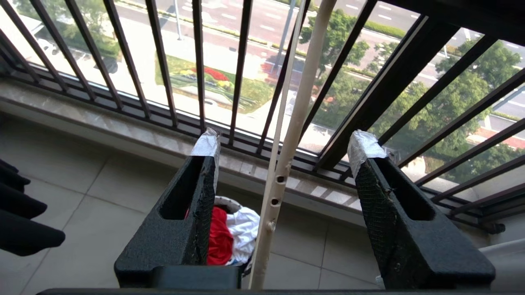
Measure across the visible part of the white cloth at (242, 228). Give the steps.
Actual size ≈ 19.3 cm
Edge pixels: (242, 207), (242, 264)
Size in the image = 264 − 207 = 57 px
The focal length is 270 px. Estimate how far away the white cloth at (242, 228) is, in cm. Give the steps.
Distance from the camera = focal length × actual size ÷ size in the image = 270 × 19.3 ÷ 57 = 91.4 cm
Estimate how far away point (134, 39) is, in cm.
82.4
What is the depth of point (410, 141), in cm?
88.4
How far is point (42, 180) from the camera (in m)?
1.260
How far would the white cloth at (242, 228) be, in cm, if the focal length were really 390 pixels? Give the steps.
Distance from the camera = focal length × actual size ÷ size in the image = 390 × 19.3 ÷ 57 = 132.1 cm
